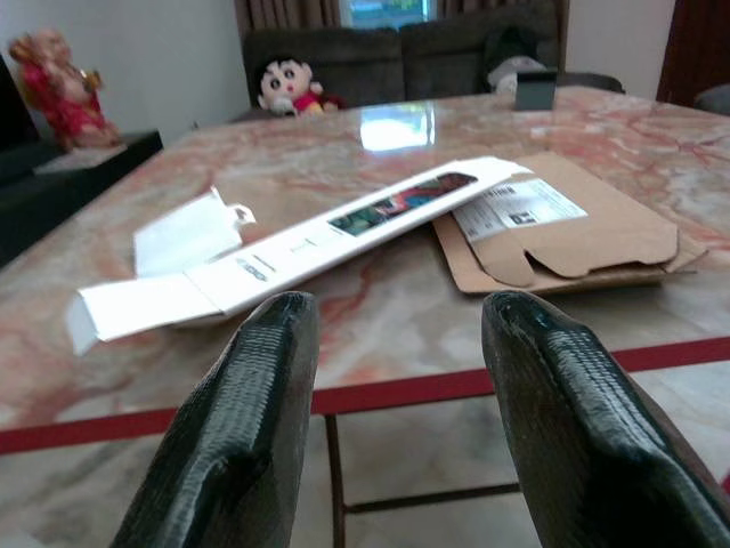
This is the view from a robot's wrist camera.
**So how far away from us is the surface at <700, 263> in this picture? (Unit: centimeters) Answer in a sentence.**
The camera is separated from the surface at <700, 263> by 32.6 centimeters.

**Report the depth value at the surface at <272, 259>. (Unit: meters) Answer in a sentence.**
From the viewpoint of this photo, the surface at <272, 259> is 0.318 meters away.

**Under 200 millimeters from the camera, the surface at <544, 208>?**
no

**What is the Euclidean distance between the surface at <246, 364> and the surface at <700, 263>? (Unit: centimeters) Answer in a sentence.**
The distance from the surface at <246, 364> to the surface at <700, 263> is 36.4 centimeters.

